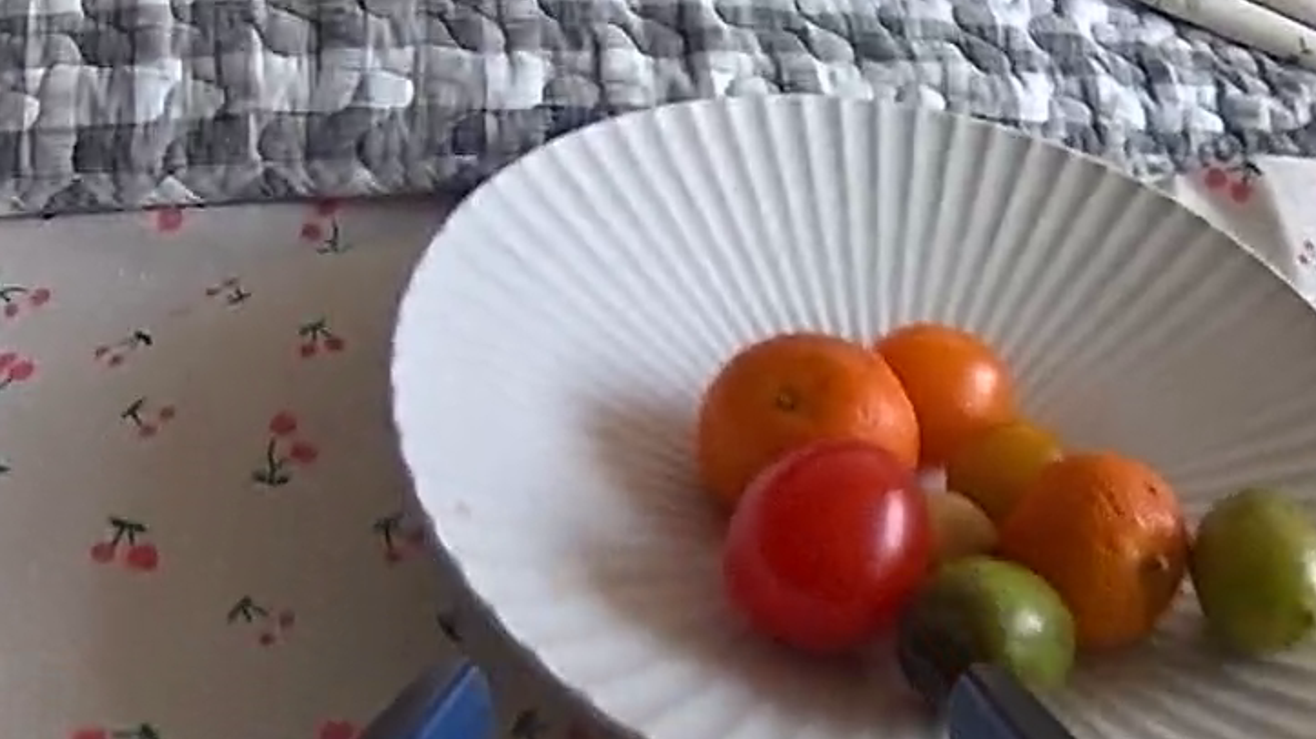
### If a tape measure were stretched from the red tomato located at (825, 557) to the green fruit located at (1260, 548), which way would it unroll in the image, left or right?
right

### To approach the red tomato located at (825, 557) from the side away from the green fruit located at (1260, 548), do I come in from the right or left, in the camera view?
left

